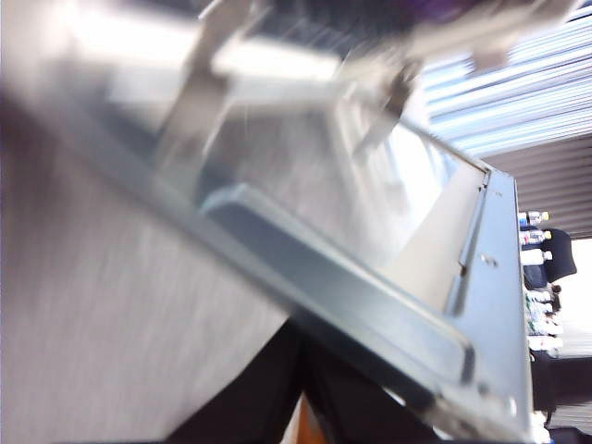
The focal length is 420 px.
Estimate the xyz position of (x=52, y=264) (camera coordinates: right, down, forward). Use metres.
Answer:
(-0.100, 0.017, 0.168)

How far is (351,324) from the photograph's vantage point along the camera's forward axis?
0.099 metres

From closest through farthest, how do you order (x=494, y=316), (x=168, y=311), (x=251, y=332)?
(x=494, y=316) → (x=168, y=311) → (x=251, y=332)

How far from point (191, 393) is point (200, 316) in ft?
0.129

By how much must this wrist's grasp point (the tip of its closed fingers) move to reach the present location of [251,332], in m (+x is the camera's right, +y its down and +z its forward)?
(-0.034, 0.041, 0.147)

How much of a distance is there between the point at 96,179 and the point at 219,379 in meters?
0.127

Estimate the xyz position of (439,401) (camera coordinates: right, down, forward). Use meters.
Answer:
(0.029, 0.037, 0.088)

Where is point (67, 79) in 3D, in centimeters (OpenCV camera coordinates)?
(-9.0, -5.5, 16.2)

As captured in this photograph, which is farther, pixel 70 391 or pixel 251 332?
pixel 251 332

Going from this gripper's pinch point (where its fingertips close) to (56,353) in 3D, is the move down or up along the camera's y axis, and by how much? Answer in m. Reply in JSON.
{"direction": "down", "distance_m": 0.022}

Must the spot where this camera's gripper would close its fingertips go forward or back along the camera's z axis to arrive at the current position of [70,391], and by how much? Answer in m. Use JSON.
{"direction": "forward", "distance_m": 0.045}

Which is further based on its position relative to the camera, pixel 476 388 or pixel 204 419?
pixel 476 388

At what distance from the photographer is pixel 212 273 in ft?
0.807

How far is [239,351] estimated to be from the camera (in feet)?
0.844

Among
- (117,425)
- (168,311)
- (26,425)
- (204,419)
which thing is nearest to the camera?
(204,419)

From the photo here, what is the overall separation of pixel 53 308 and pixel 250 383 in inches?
4.75

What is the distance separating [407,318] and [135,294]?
139mm

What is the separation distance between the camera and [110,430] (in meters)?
0.179

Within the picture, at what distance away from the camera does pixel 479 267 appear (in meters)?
0.162

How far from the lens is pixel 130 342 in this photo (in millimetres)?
194

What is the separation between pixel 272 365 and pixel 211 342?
0.158 metres

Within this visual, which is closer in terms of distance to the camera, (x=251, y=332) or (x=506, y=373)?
(x=506, y=373)

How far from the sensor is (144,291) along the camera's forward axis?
0.669 feet

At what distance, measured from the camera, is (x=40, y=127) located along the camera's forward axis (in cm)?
17.1

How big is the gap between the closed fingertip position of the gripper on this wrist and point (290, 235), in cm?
2.6

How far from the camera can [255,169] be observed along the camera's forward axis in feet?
0.980

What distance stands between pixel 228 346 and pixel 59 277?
0.356 ft
